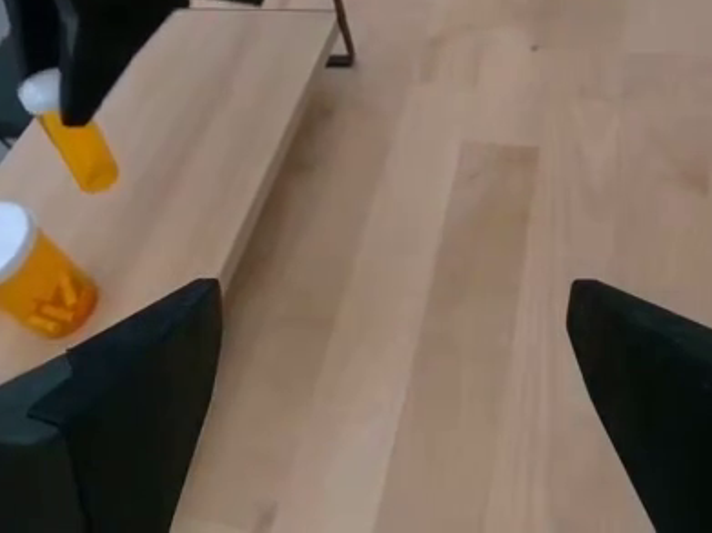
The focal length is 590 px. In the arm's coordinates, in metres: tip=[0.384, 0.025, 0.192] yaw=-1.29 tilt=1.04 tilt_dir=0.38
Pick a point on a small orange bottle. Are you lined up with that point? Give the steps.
Small orange bottle: pixel (82, 150)
Spot straight below the gripper: (443, 531)
Offset right in the image ~ -0.155 m
Offset up in the image ~ 0.155 m
Image right, in the arm's axes = (cos(yaw), sin(yaw)) = (cos(-1.29), sin(-1.29)) = (0.277, -0.961)
Image up, in the arm's axes = (-sin(yaw), cos(yaw)) = (0.961, 0.277)
Move = offset right * image right + offset up * image up = -0.155 * (0.277, -0.961) + 0.155 * (0.961, 0.277) = (0.106, 0.192) m
Goal = tip + move = (0.384, 0.025) + (0.106, 0.192) = (0.490, 0.217) m
Length of the move = sqrt(0.106**2 + 0.192**2) = 0.219 m
Lined up (within 0.02 m)? 0.219 >= 0.02, so no
